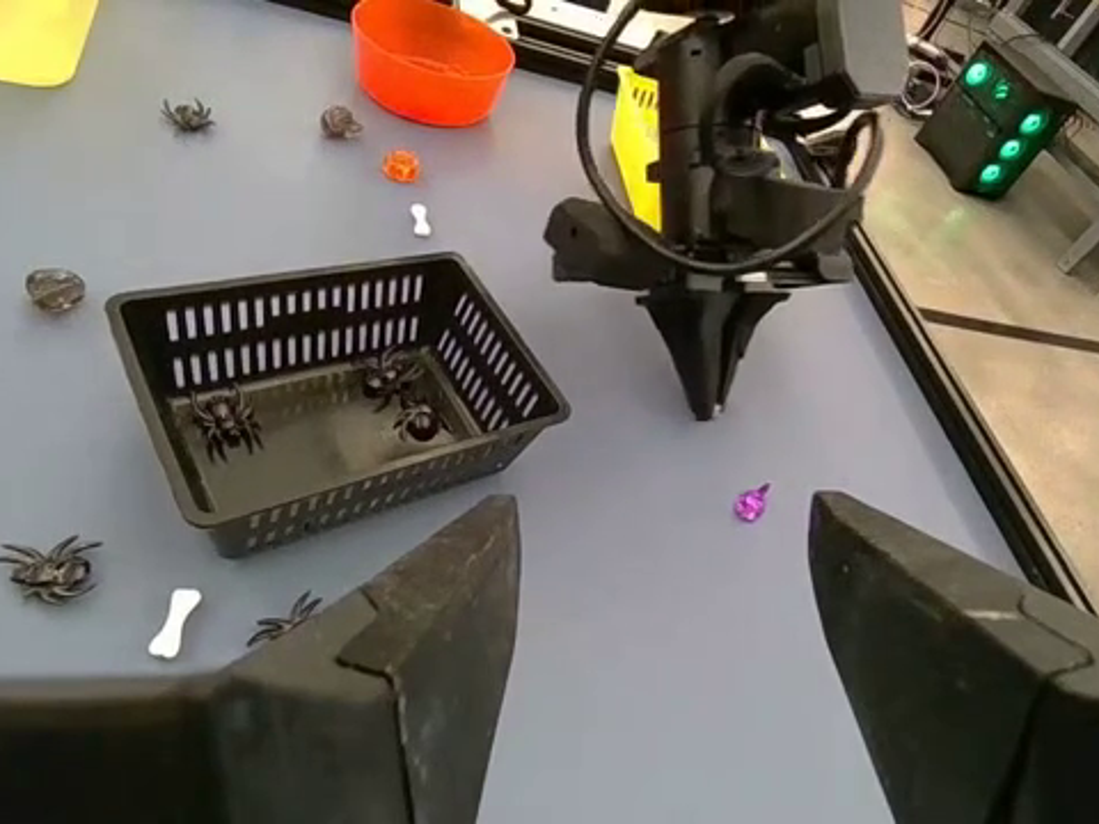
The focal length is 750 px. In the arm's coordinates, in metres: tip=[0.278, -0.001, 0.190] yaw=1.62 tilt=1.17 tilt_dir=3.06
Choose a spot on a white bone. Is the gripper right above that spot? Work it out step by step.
White bone: at (175, 619)
Spot straight below the gripper: below the picture
Error right in the picture: about -0.106 m
Error up in the picture: about 0.069 m
Picture right, in the arm's axes = (cos(yaw), sin(yaw)) = (cos(1.62), sin(1.62)) = (-0.049, 0.999)
Picture up, in the arm's axes = (-sin(yaw), cos(yaw)) = (-0.999, -0.049)
Move = error right * picture right + error up * picture up = -0.106 * (-0.049, 0.999) + 0.069 * (-0.999, -0.049) = (-0.064, -0.109) m
Goal = tip + move = (0.278, -0.001) + (-0.064, -0.109) = (0.214, -0.110) m
Length of the move = sqrt((-0.064)^2 + (-0.109)^2) = 0.126 m
Lined up (within 0.02 m)? 0.126 >= 0.02, so no
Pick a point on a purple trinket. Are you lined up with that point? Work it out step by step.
Purple trinket: at (752, 502)
Spot straight below the gripper: below the picture
Error right in the picture: about 0.138 m
Error up in the picture: about 0.181 m
Picture right, in the arm's axes = (cos(yaw), sin(yaw)) = (cos(1.62), sin(1.62)) = (-0.049, 0.999)
Picture up, in the arm's axes = (-sin(yaw), cos(yaw)) = (-0.999, -0.049)
Move = error right * picture right + error up * picture up = 0.138 * (-0.049, 0.999) + 0.181 * (-0.999, -0.049) = (-0.188, 0.129) m
Goal = tip + move = (0.278, -0.001) + (-0.188, 0.129) = (0.090, 0.128) m
Length of the move = sqrt((-0.188)^2 + 0.129^2) = 0.228 m
Lined up (within 0.02 m)? 0.228 >= 0.02, so no
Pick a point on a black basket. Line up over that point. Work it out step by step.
Black basket: at (335, 390)
Spot straight below the gripper: below the picture
Error right in the picture: about -0.080 m
Error up in the picture: about 0.194 m
Picture right, in the arm's axes = (cos(yaw), sin(yaw)) = (cos(1.62), sin(1.62)) = (-0.049, 0.999)
Picture up, in the arm's axes = (-sin(yaw), cos(yaw)) = (-0.999, -0.049)
Move = error right * picture right + error up * picture up = -0.080 * (-0.049, 0.999) + 0.194 * (-0.999, -0.049) = (-0.190, -0.089) m
Goal = tip + move = (0.278, -0.001) + (-0.190, -0.089) = (0.088, -0.090) m
Length of the move = sqrt((-0.190)^2 + (-0.089)^2) = 0.210 m
Lined up before moving (within 0.02 m)? 0.210 >= 0.02, so no
